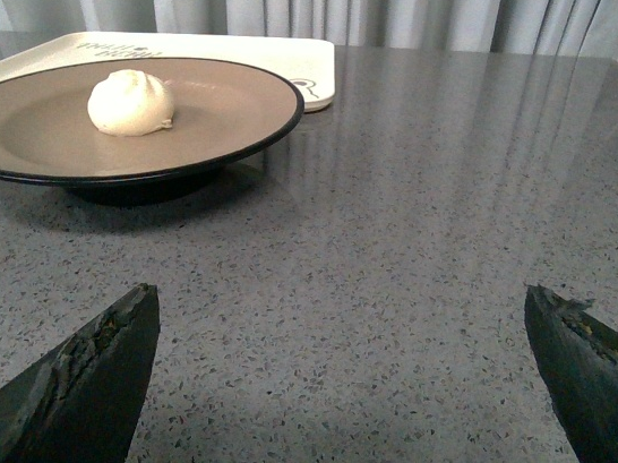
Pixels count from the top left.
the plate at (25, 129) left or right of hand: Left
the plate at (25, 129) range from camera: 29cm
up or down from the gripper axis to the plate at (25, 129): Down
